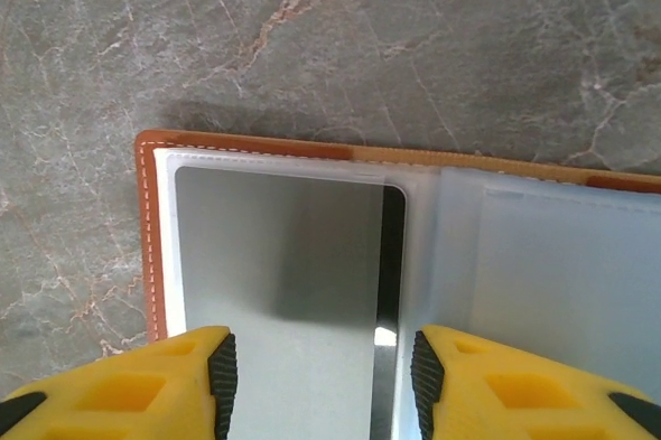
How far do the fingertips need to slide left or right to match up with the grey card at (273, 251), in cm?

Left 1.1 cm.

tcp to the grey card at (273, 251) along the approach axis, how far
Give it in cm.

1.3 cm.

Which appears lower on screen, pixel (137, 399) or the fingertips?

Pixel (137, 399).

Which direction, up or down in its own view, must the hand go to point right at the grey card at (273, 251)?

Up.

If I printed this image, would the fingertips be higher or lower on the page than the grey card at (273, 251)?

Lower.

